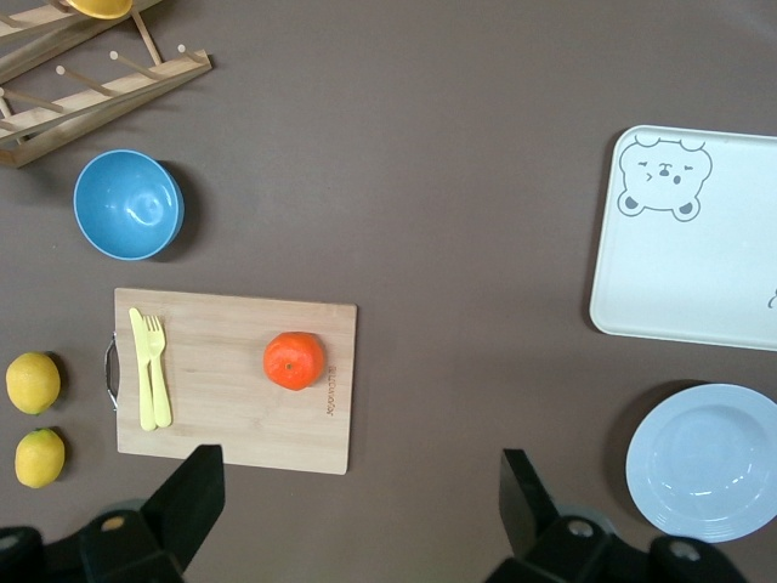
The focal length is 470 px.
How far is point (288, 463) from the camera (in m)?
0.659
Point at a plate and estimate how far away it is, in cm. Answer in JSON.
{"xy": [702, 452], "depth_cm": 63.0}
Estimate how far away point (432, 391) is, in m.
0.648
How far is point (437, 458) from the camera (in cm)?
65.9
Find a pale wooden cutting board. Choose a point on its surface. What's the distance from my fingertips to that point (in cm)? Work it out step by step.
Where the fingertips would meet: at (362, 474), depth ≈ 16.4 cm
Pale wooden cutting board: at (268, 425), depth ≈ 65.2 cm
Ahead = object depth − fingertip depth = 65.2 − 16.4 = 48.8 cm
Right of the fingertips ≈ -16.1 cm
Down from the fingertips ≈ 11.7 cm
Total distance = √(ahead² + right² + down²) = √(48.8² + (-16.1)² + 11.7²) = 52.7 cm
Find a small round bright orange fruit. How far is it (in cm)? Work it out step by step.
Position in the image: (295, 358)
Edge pixels: (264, 361), (324, 361)
Apparent size = 324 − 264 = 60 px
Actual size ≈ 7.5 cm
Depth = focal length × actual size / apparent size = 470 × 7.5 / 60 = 58.8 cm
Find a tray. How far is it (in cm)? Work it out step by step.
Position in the image: (686, 261)
Edge pixels: (682, 340), (701, 131)
Apparent size = √((701 − 682)² + (340 − 131)²) = 210 px
Actual size ≈ 26.8 cm
Depth = focal length × actual size / apparent size = 470 × 26.8 / 210 = 60.0 cm
